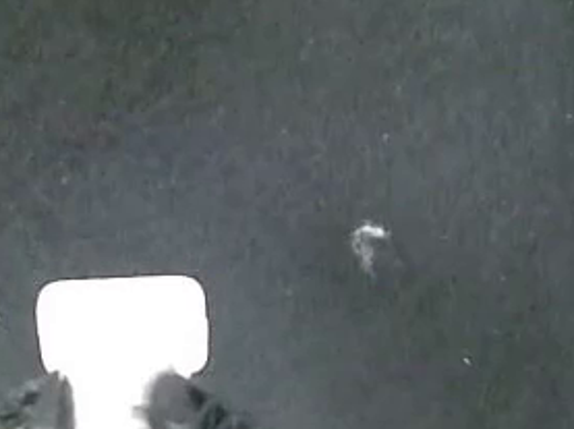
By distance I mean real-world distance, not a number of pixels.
Pixel x=448, y=220 and pixel x=59, y=382 sit about 15.8 cm from each other.
Measured from the camera, pixel x=270, y=417 is 26.1 cm away.
When pixel x=154, y=305 and pixel x=160, y=94 are compared by distance to the camera, the closer is pixel x=154, y=305.
Pixel x=59, y=382 sits 12.7 cm from the camera.
